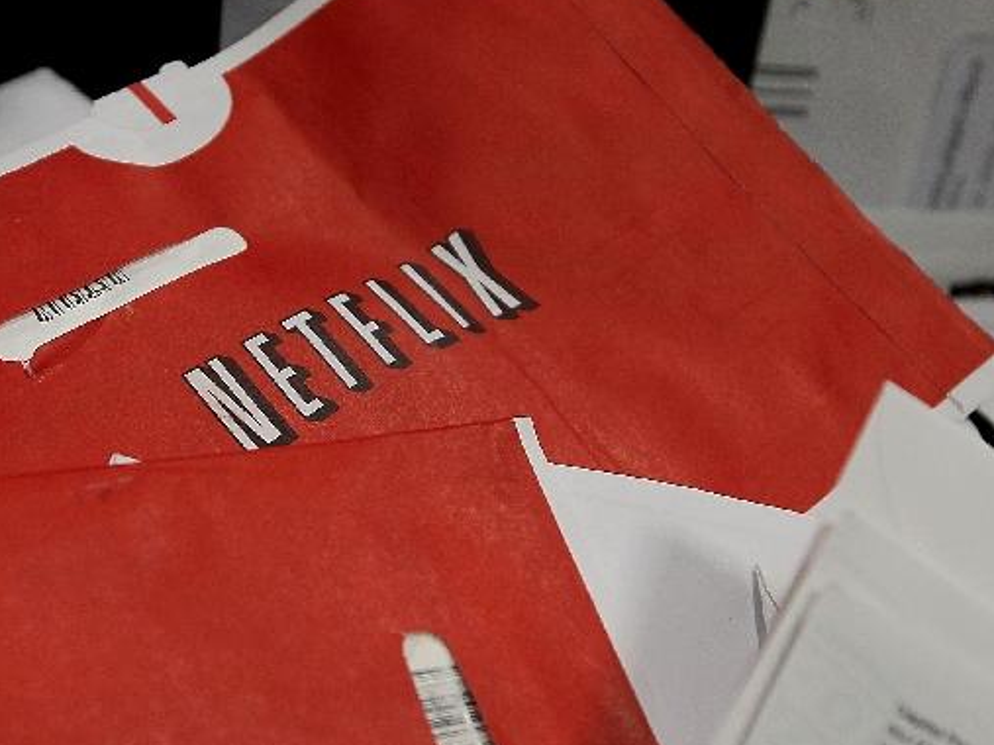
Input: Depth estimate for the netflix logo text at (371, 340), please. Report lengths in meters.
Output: Approx. 0.489 m.
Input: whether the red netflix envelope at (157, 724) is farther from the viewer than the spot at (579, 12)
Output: No.
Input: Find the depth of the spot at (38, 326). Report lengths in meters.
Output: Approx. 0.479 m.
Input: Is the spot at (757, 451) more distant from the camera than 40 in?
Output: No.
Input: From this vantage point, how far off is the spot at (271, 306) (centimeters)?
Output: Approx. 49.0 cm.
